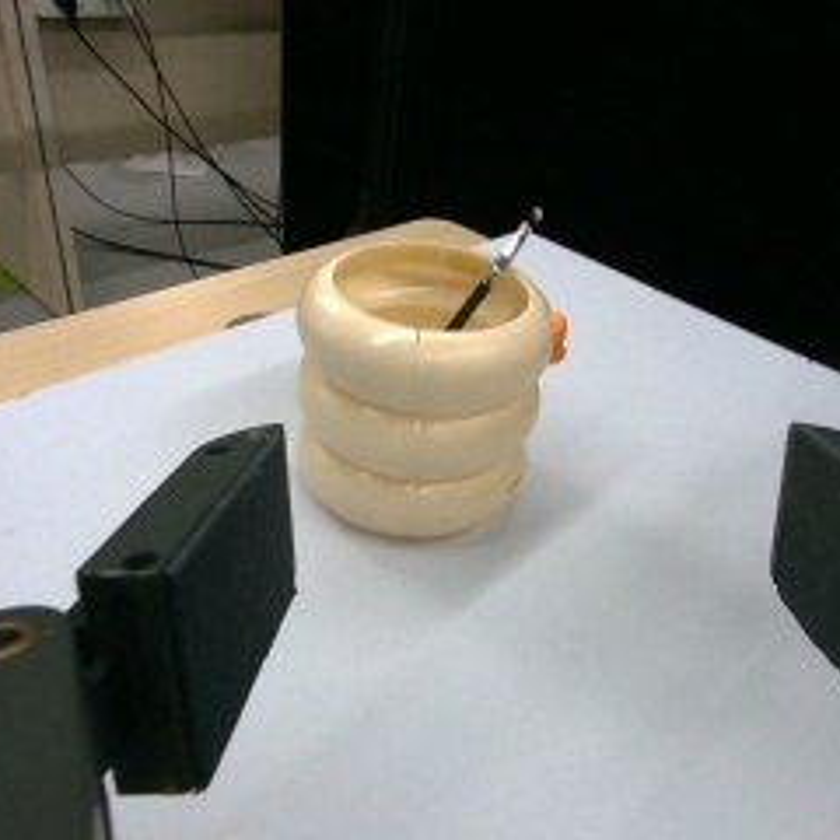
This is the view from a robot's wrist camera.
camera-to-stick distance (centimetres):
32.4
pixel of the holder:
(421, 383)
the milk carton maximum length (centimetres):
not in frame
